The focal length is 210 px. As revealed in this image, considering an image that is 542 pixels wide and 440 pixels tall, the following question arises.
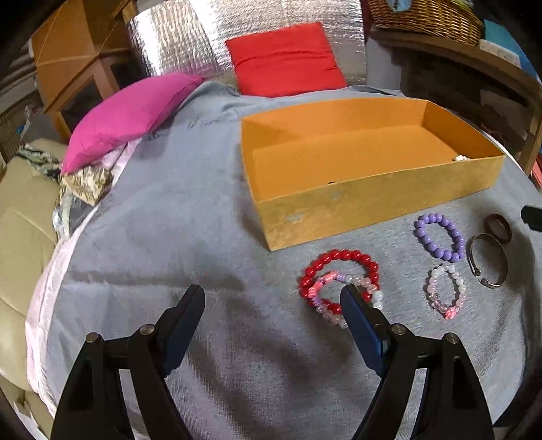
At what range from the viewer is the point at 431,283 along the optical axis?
0.436 ft

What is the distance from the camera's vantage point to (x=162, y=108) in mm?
344

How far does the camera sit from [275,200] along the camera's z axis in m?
0.14

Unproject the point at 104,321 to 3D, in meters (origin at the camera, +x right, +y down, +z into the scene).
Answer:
(-0.198, 0.107, 0.170)

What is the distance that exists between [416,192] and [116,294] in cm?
34.5

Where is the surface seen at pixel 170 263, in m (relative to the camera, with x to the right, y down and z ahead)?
(-0.110, 0.035, 0.208)

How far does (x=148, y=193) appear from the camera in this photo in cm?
31.7

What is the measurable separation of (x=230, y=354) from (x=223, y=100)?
22.61 inches

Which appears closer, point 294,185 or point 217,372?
point 217,372

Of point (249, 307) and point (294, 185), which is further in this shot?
point (294, 185)

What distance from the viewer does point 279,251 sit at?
0.630 feet

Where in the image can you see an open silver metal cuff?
(488, 261)

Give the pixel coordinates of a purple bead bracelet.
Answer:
[440, 237]

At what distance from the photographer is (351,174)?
0.23 meters

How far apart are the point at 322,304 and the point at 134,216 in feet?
0.99

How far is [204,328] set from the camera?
15.7 centimetres

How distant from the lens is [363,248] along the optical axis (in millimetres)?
173

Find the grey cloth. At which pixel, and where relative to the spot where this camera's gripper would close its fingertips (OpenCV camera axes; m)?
(169, 237), offset (-0.124, -0.028, 0.104)

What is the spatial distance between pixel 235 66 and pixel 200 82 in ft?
0.74

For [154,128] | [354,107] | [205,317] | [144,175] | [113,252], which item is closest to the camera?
[205,317]

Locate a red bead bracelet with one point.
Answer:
(338,255)

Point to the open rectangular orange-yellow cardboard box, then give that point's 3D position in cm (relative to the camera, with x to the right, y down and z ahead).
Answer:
(373,200), at (8.7, -2.7, 15.9)

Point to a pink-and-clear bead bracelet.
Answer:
(325, 313)
